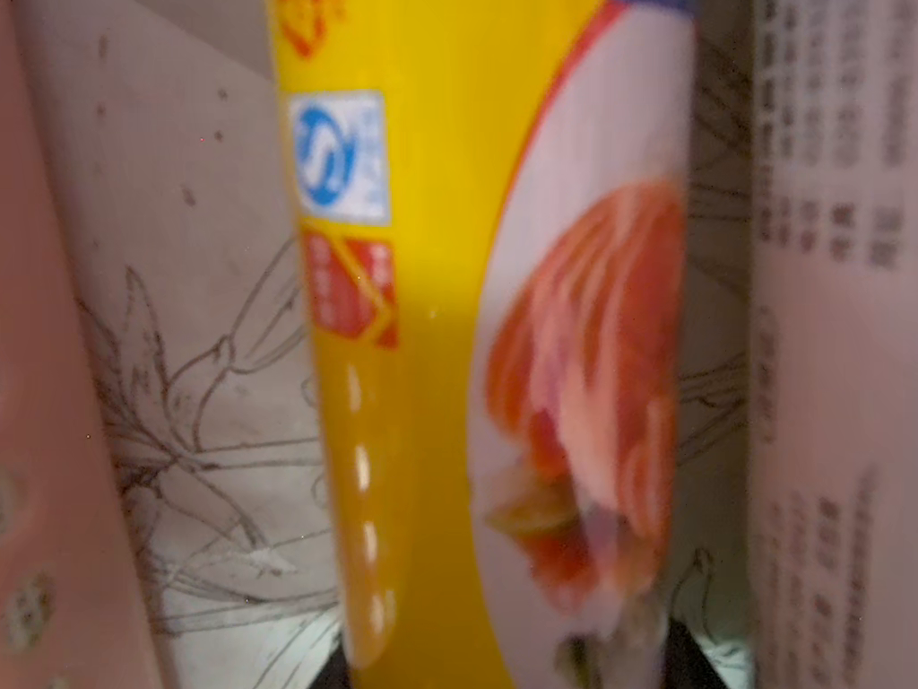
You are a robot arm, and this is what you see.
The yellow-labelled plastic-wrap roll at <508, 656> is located 0.042 metres from the end effector's fingertips.
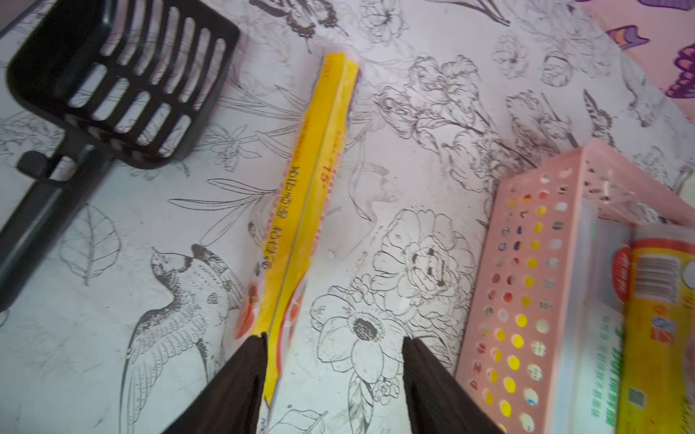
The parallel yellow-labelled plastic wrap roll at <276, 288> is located 0.070 metres from the end effector's fingertips.
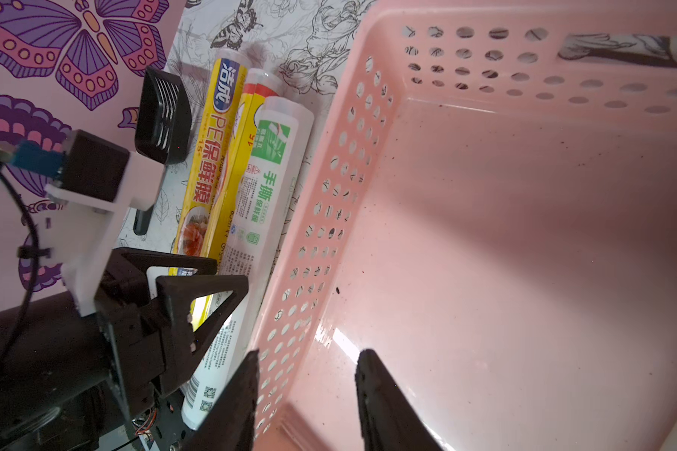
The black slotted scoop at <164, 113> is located 0.387 metres from the end effector's fingertips.
